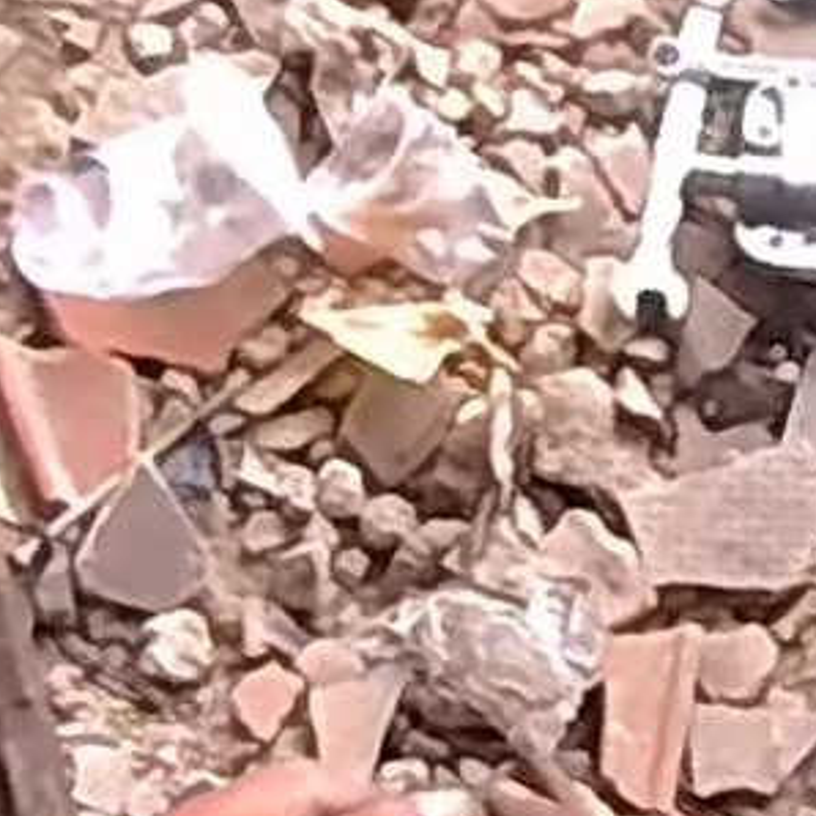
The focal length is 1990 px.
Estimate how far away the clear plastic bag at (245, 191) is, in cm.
92.3
